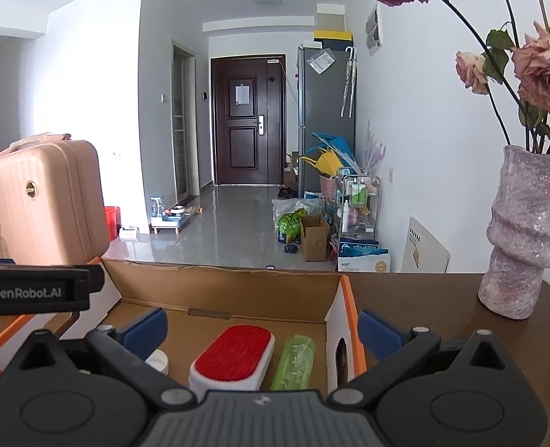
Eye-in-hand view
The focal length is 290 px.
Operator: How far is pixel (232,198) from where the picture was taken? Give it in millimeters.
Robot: 4004 millimeters
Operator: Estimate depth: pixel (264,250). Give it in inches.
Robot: 96.2 inches
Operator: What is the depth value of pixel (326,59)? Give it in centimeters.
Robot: 248.9 centimeters
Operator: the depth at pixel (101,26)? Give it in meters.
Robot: 2.020 meters
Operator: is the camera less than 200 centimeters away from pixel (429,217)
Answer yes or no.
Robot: Yes
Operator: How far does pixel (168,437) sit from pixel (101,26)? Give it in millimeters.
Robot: 3276 millimeters
